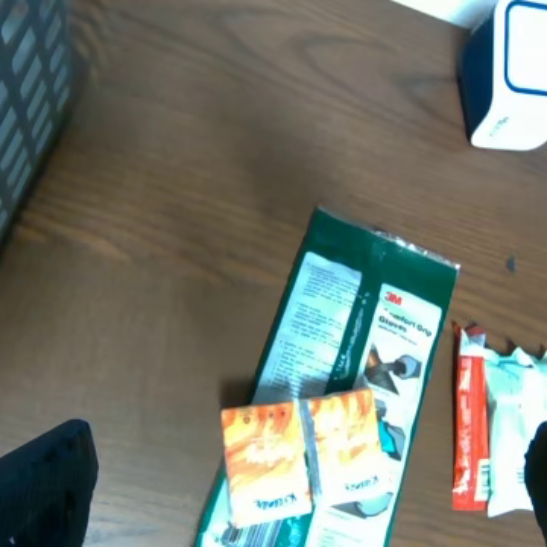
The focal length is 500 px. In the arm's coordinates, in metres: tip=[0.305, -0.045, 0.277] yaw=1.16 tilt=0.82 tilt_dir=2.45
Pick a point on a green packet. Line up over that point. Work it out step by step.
Green packet: at (356, 328)
Where the gripper would land: (192, 440)
Gap right in the picture ≈ 0.123 m
Gap up in the picture ≈ 0.088 m
Picture right, in the arm's axes = (cos(yaw), sin(yaw)) = (cos(1.16), sin(1.16)) = (0.399, 0.917)
Picture up, in the arm's axes = (-sin(yaw), cos(yaw)) = (-0.917, 0.399)
Move = gap right × picture right + gap up × picture up = 0.123 × (0.399, 0.917) + 0.088 × (-0.917, 0.399) = (-0.032, 0.148) m
Target = tip + move = (0.305, -0.045) + (-0.032, 0.148) = (0.273, 0.103) m
Length of the move = √((-0.032)² + 0.148²) = 0.151 m
Lined up already (within 0.02 m)? 0.151 ≥ 0.02, so no
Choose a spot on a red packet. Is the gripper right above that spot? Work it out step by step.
Red packet: at (471, 483)
Where the gripper would land: (192, 440)
Gap right in the picture ≈ 0.220 m
Gap up in the picture ≈ -0.033 m
Picture right, in the arm's axes = (cos(yaw), sin(yaw)) = (cos(1.16), sin(1.16)) = (0.399, 0.917)
Picture up, in the arm's axes = (-sin(yaw), cos(yaw)) = (-0.917, 0.399)
Move = gap right × picture right + gap up × picture up = 0.220 × (0.399, 0.917) + (-0.033) × (-0.917, 0.399) = (0.118, 0.189) m
Target = tip + move = (0.305, -0.045) + (0.118, 0.189) = (0.423, 0.144) m
Length of the move = √(0.118² + 0.189²) = 0.223 m
Lined up (within 0.02 m)? 0.223 ≥ 0.02, so no
